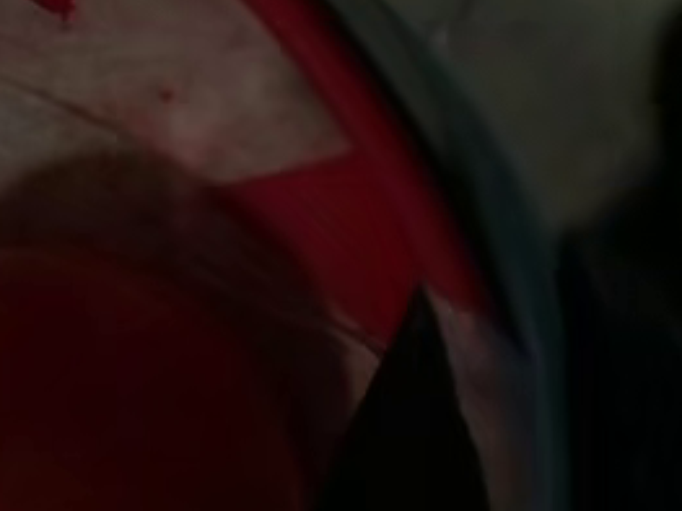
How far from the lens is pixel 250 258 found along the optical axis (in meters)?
0.125

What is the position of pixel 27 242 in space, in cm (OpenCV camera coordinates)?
(-3.9, -0.2, 13.4)

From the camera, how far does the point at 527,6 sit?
1.961ft

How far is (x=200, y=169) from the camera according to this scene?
124mm

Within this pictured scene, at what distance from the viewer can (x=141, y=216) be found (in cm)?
12.7

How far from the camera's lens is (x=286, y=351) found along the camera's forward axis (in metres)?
0.125

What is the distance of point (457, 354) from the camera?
72 mm

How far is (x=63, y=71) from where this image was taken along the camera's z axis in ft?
0.393

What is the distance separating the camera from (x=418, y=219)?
73 mm

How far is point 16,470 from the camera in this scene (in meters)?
0.103
